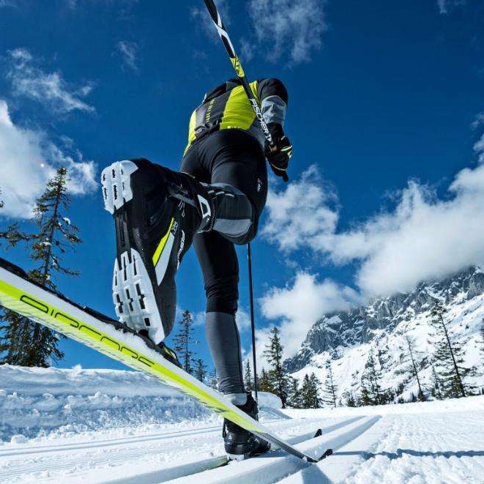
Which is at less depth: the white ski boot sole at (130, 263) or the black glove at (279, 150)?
the white ski boot sole
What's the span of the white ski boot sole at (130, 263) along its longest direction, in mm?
327 mm
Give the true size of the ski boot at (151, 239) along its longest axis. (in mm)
311 mm
